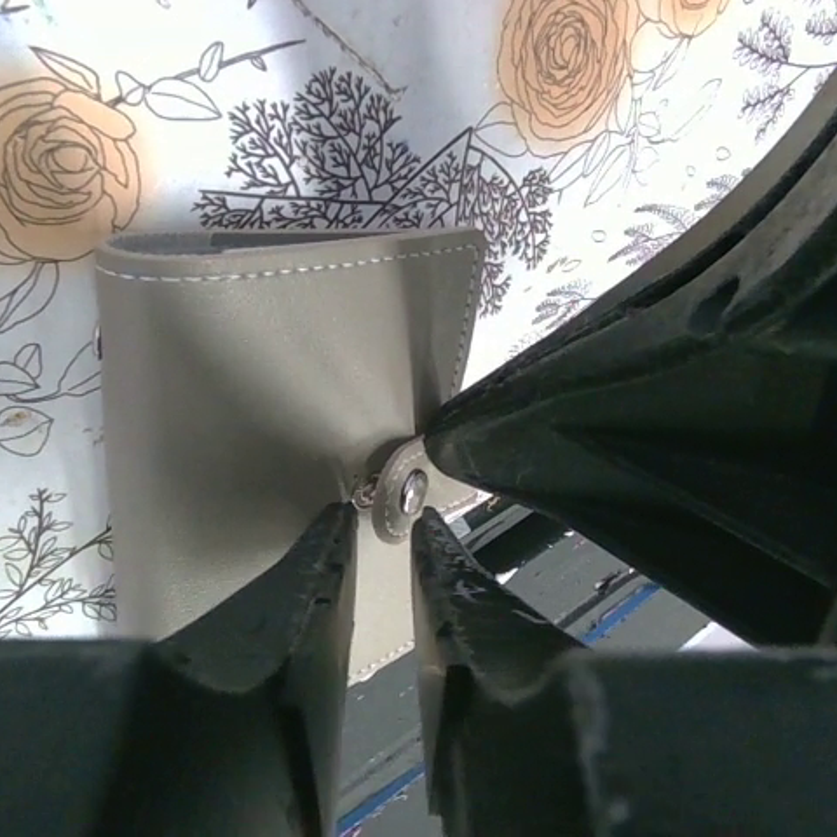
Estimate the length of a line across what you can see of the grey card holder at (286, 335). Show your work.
Physical span ≈ 6.1 cm
Edges: (107, 457), (420, 454)
Span in the image = √((420 - 107)² + (457 - 454)²) = 313 px
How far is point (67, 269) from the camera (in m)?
0.116
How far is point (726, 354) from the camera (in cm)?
9.1
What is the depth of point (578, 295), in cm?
19.0
